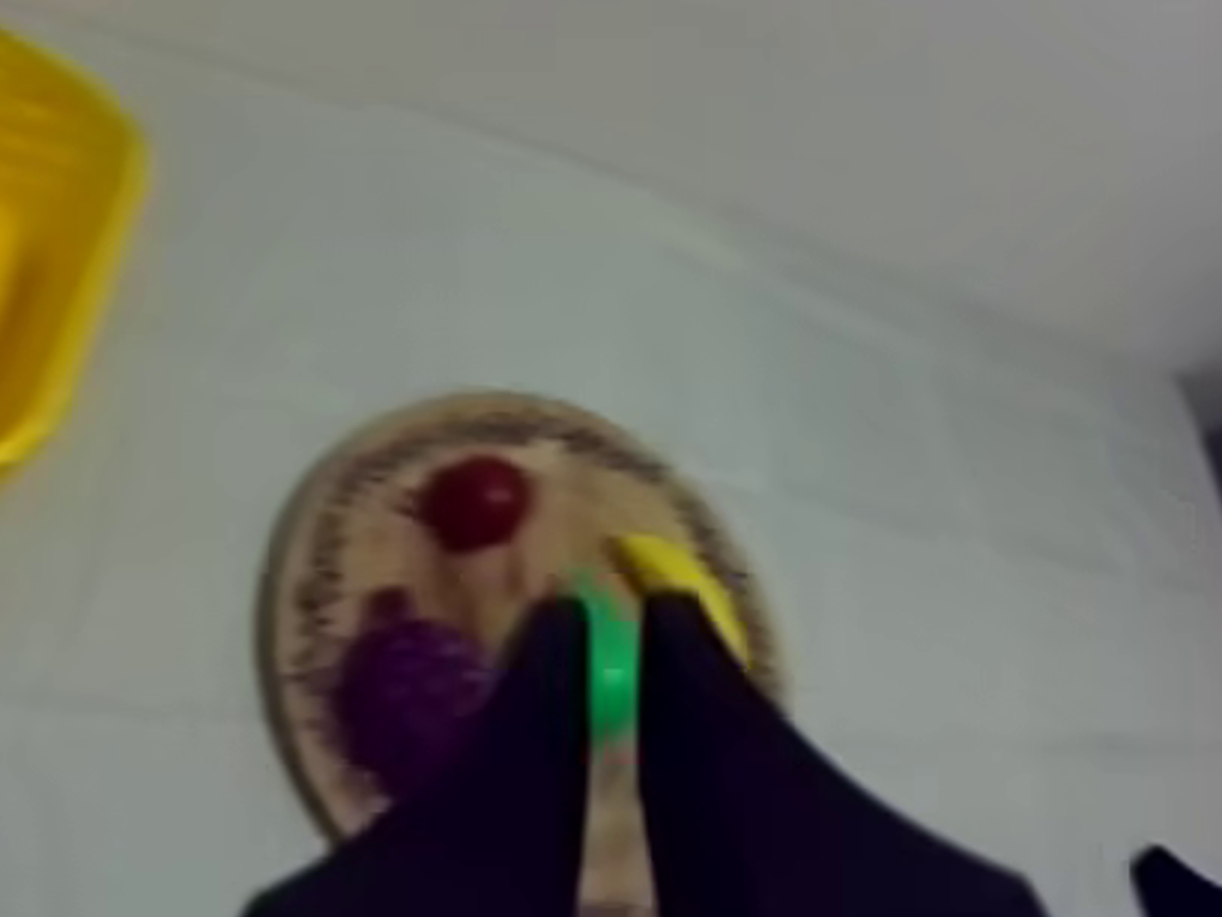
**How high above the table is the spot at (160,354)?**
0 mm

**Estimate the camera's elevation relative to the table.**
524 mm

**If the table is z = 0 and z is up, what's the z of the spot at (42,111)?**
83 mm

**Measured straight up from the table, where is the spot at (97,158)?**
87 mm

